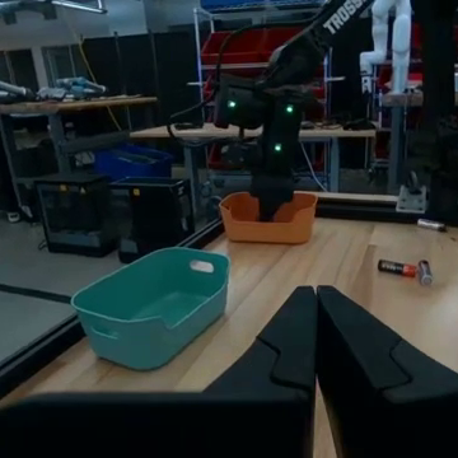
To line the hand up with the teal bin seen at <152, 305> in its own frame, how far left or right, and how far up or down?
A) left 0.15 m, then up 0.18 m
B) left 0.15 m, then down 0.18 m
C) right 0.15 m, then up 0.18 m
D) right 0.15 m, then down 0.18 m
B
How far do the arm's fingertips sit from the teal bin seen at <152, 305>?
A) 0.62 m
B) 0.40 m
B
